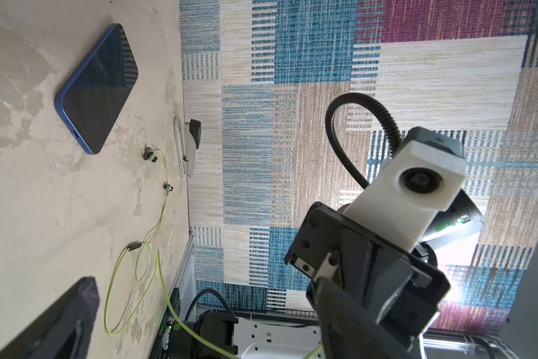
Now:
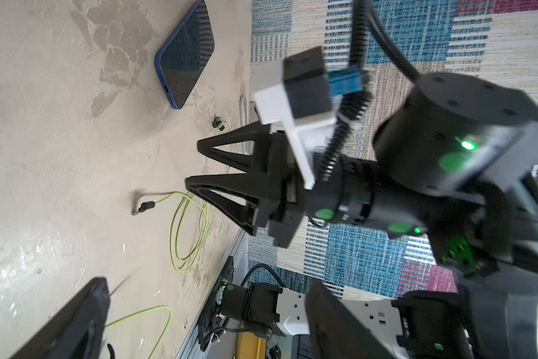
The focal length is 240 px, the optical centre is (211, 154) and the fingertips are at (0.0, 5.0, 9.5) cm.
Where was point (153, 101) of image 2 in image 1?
[56, 153]
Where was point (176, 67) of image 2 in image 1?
[88, 104]
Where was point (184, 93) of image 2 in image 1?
[103, 132]
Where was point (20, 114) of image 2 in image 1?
out of view
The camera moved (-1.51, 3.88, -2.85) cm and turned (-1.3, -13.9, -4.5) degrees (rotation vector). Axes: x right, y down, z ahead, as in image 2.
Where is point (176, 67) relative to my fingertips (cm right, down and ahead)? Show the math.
In image 1: (88, 104)
Lens distortion: small, but non-square pixels can throw off triangulation
Depth by eye ≈ 27.7 cm
Right of the camera ≈ -4.1 cm
Down from the camera ≈ -9.4 cm
Offset = (right, down, depth) − fingertips = (-4.1, -9.4, 27.7) − (0.0, 5.0, 9.5) = (-4.1, -14.4, 18.2) cm
Between the fingers? no
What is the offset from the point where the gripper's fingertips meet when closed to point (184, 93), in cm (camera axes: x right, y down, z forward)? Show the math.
In image 1: (103, 132)
Lens distortion: small, but non-square pixels can throw off triangulation
Depth by eye ≈ 30.1 cm
Right of the camera ≈ -3.4 cm
Down from the camera ≈ -7.1 cm
Offset = (right, down, depth) − fingertips = (-3.4, -7.1, 30.1) − (0.0, 5.0, 9.5) = (-3.4, -12.1, 20.6) cm
Between the fingers? no
